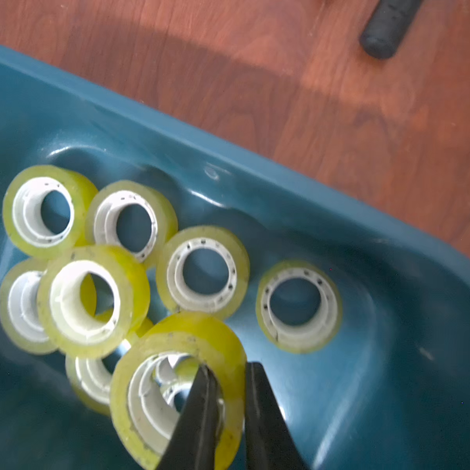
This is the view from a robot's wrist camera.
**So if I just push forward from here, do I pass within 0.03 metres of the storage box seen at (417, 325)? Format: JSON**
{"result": false}

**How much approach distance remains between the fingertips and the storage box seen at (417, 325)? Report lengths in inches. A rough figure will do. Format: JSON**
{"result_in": 1}

